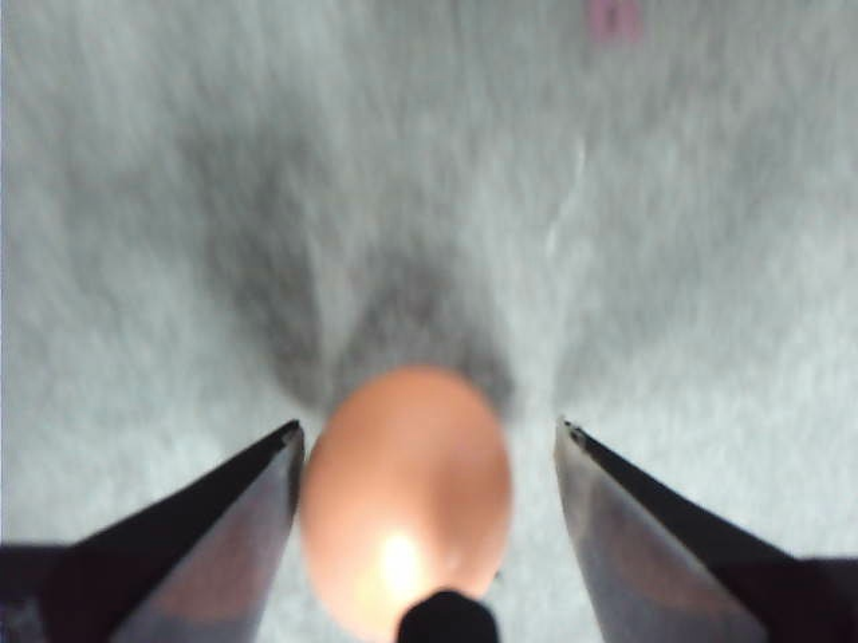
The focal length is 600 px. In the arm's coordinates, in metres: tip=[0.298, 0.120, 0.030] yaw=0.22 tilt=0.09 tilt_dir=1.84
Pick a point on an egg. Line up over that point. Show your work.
Egg: pixel (406, 503)
Going straight down, the gripper lands at: (444, 464)
Error right in the picture ≈ -0.006 m
Error up in the picture ≈ 0.011 m, after correcting for the viewing angle (in raw pixels, the point is below the landing spot)
Picture right, in the arm's axes = (cos(yaw), sin(yaw)) = (cos(0.22), sin(0.22)) = (0.976, 0.218)
Picture up, in the arm's axes = (-sin(yaw), cos(yaw)) = (-0.218, 0.976)
Move = error right × picture right + error up × picture up = -0.006 × (0.976, 0.218) + 0.011 × (-0.218, 0.976) = (-0.008, 0.009) m
Target = tip + move = (0.298, 0.120) + (-0.008, 0.009) = (0.290, 0.129) m
Length of the move = √((-0.008)² + 0.009²) = 0.012 m
Lined up before the move (within 0.02 m)? 0.012 < 0.02, so yes
